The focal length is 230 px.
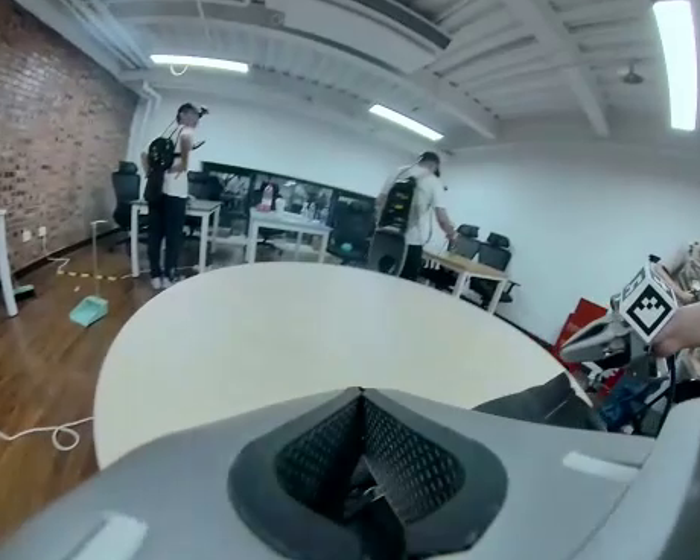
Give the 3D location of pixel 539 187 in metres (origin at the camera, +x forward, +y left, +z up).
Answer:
(2.488, -2.638, 1.303)

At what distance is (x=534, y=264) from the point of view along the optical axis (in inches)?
101.87

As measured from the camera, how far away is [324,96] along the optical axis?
3.22 m

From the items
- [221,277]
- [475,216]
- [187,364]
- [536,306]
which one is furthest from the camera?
[475,216]

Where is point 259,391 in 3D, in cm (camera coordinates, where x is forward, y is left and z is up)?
(27.2, 11.9, -14.5)

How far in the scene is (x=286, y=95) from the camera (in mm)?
3020

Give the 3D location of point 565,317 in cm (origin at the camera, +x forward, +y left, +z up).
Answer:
(217.7, -269.1, -47.7)

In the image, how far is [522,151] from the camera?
2.64m

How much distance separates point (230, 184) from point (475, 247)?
4.09 metres

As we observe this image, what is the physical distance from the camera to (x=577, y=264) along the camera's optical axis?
2073mm

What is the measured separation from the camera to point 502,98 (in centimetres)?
222.2

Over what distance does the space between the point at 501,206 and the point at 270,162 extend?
12.901 feet

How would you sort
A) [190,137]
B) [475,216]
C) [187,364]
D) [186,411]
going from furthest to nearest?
[475,216] → [190,137] → [187,364] → [186,411]

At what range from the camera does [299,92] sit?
10.058ft

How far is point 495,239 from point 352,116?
3112mm

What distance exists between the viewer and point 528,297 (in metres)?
2.64

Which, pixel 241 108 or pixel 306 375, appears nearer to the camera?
pixel 306 375

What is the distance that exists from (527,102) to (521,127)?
532mm

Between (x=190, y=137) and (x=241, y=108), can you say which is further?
(x=241, y=108)

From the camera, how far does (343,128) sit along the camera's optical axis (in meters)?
3.78

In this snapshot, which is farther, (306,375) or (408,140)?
(408,140)

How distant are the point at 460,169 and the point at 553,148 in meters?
1.72

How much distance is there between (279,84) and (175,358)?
426.4 cm
